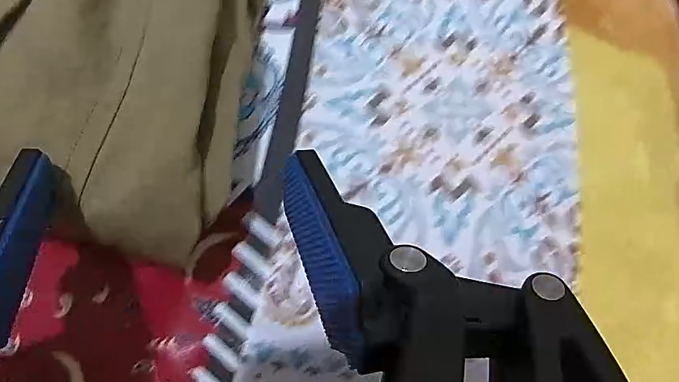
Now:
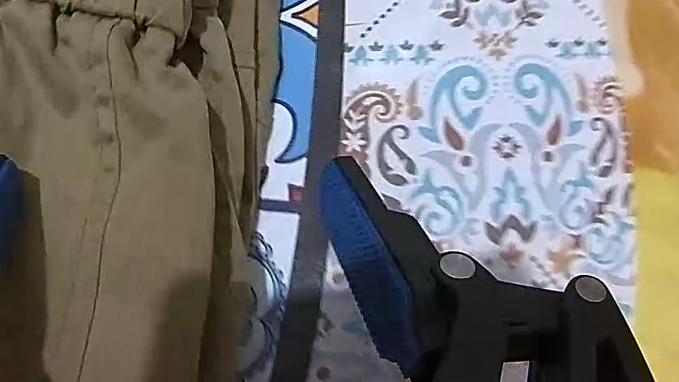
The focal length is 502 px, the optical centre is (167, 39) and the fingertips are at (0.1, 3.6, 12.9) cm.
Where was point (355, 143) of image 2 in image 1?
out of view
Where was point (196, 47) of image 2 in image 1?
out of view
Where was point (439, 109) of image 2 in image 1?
out of view
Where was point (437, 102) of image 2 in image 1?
out of view
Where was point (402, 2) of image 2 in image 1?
out of view
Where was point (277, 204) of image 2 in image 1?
[276, 27]
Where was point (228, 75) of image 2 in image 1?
out of view
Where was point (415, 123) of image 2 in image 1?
out of view
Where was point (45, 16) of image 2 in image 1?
out of view
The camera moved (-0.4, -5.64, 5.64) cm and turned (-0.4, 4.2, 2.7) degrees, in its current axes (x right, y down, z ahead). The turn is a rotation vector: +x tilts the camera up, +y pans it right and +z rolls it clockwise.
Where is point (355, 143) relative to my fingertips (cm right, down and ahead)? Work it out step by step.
Match in image 1: out of view, so can't triangulate
Depth ≈ 14.0 cm
Right of the camera ≈ 5.6 cm
Down from the camera ≈ 3.1 cm
Offset = (right, down, depth) − fingertips = (5.6, 3.1, 14.0) − (0.1, 3.6, 12.9) = (5.5, -0.5, 1.1) cm
Would the fingertips close on that exact spot? no
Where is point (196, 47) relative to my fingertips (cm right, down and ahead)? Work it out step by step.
Match in image 1: out of view, so can't triangulate
Depth ≈ 13.9 cm
Right of the camera = (x − centre x) × depth ÷ focal length = (196 − 167) × 13.9 ÷ 502 = 0.8 cm
Down from the camera = (y − centre y) × depth ÷ focal length = (47 − 39) × 13.9 ÷ 502 = 0.2 cm
Offset = (right, down, depth) − fingertips = (0.8, 0.2, 13.9) − (0.1, 3.6, 12.9) = (0.7, -3.4, 1.0) cm
Would the fingertips close on that exact spot? no
